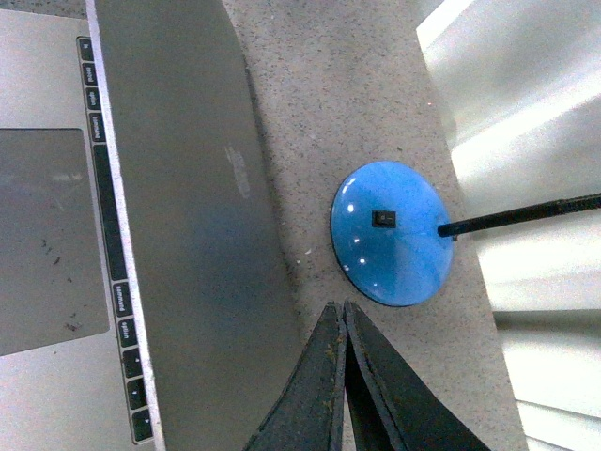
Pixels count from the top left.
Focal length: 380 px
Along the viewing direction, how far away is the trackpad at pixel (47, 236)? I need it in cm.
Somewhere near 23.0 cm.
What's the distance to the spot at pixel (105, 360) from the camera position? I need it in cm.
It's 22.8 cm away.
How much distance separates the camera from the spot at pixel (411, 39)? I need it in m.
0.445 m.
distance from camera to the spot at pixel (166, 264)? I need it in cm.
Somewhere near 9.7 cm.
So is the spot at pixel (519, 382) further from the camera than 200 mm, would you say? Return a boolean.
true
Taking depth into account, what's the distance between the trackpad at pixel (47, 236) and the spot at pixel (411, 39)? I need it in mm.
I get 429 mm.
